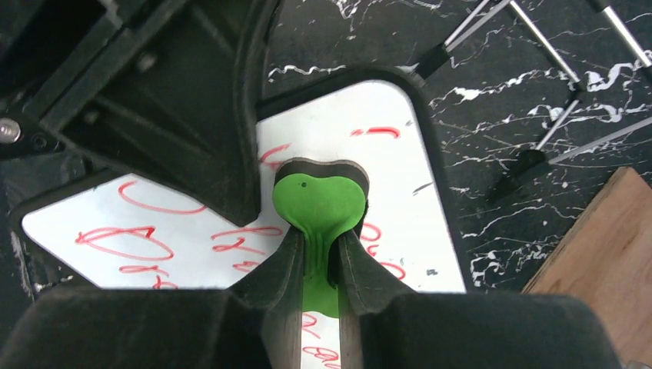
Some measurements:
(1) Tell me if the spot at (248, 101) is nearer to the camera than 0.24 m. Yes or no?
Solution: yes
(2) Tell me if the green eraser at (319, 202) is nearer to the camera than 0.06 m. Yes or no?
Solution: no
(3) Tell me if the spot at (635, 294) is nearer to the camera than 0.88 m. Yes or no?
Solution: yes
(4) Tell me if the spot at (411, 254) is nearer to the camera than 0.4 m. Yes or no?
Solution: yes
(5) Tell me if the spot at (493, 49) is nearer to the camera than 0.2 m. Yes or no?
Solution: no
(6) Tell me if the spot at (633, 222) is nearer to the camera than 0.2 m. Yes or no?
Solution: no
